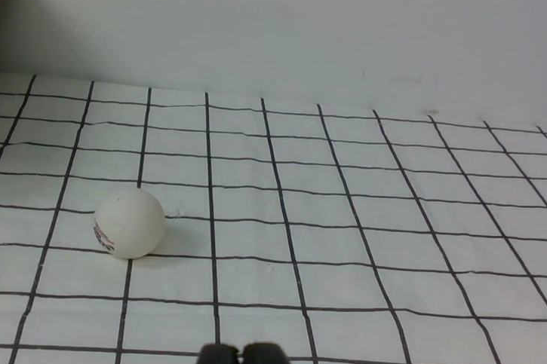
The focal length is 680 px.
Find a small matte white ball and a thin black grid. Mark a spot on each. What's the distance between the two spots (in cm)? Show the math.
Small matte white ball: pixel (131, 223), depth ≈ 36.9 cm
Thin black grid: pixel (309, 327), depth ≈ 35.6 cm
Difference in the image plane ≈ 10.9 cm
Depth difference = 36.9 − 35.6 = 1.3 cm
Total distance = √(difference in the image plane² + depth difference²) = √(10.9² + 1.3²) = 11.0 cm
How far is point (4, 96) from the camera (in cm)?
54.1
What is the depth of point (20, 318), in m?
0.34
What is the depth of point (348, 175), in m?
0.49
